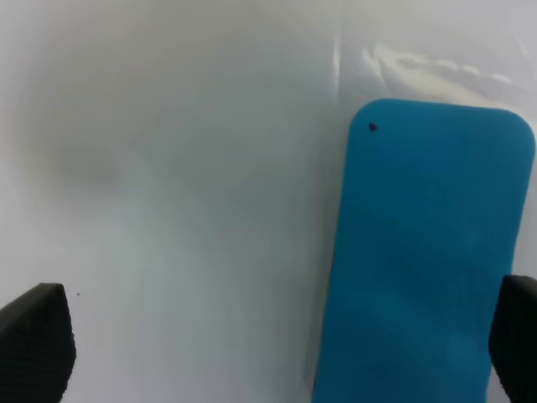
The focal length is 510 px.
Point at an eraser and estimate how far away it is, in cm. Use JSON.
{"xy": [429, 252], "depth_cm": 13.9}
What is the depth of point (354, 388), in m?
0.14
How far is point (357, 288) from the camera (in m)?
0.14
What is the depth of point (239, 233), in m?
0.16
